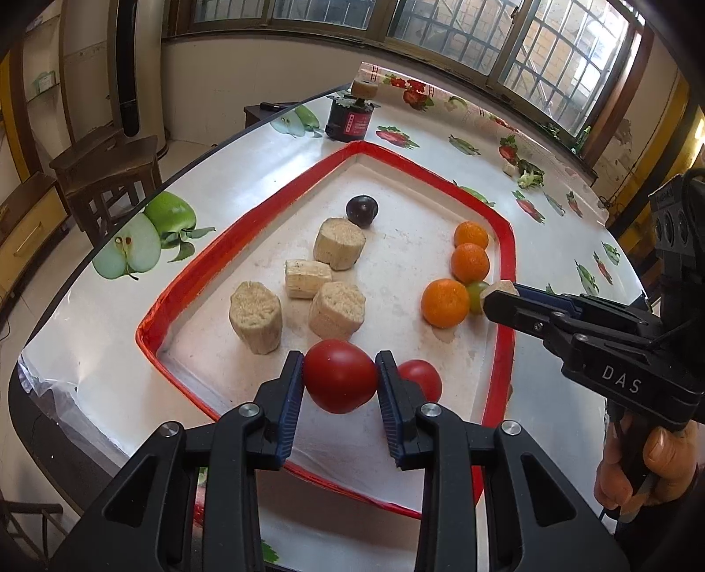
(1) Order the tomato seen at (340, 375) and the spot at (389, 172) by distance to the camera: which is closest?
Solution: The tomato seen at (340, 375)
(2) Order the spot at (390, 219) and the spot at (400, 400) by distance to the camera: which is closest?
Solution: The spot at (400, 400)
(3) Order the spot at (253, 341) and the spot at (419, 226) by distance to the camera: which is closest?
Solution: The spot at (253, 341)
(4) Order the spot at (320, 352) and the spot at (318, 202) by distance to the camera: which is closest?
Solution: The spot at (320, 352)
